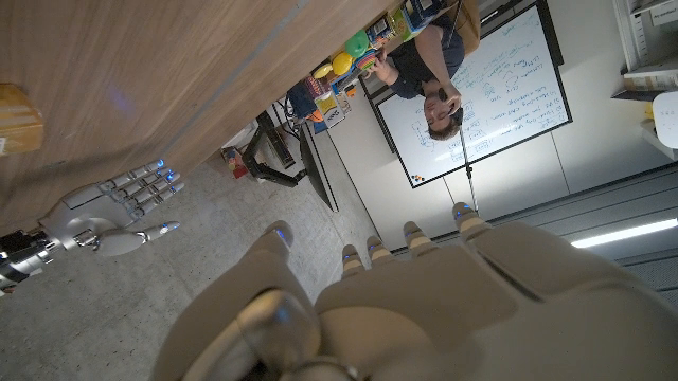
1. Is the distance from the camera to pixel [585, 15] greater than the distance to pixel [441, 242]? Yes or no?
No
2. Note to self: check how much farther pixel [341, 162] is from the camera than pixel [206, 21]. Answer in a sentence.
The additional distance from the camera to pixel [341, 162], beyond pixel [206, 21], is 2.3 metres.
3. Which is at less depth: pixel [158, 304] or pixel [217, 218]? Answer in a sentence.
Checking pixel [158, 304] against pixel [217, 218], the one with less depth is pixel [158, 304].
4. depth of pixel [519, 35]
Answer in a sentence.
Relative to the camera, pixel [519, 35] sits at a depth of 1.6 metres.
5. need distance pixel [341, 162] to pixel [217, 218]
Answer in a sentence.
Going straight from pixel [341, 162] to pixel [217, 218] covers 1.6 metres.
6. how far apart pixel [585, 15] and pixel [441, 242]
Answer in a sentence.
Going straight from pixel [585, 15] to pixel [441, 242] covers 1.9 metres.
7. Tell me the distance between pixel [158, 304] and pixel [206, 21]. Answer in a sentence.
The distance from pixel [158, 304] to pixel [206, 21] is 0.9 metres.
